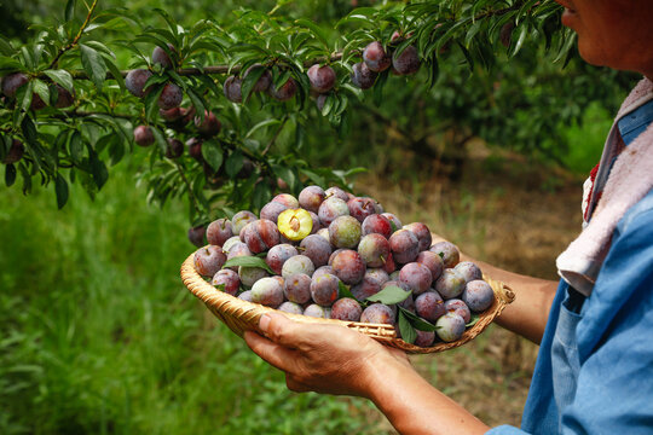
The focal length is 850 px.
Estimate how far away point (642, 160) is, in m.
0.782
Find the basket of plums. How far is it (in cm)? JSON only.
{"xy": [341, 271], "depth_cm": 98.0}
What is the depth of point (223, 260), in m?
1.046
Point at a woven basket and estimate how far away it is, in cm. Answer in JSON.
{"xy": [380, 332], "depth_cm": 91.7}
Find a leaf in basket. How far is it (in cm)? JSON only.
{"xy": [248, 262], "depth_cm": 98.7}
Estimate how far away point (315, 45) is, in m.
1.095
